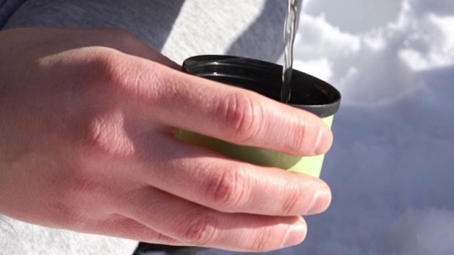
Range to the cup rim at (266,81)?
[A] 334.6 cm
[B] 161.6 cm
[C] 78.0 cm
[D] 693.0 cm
C
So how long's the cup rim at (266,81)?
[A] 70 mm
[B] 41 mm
A
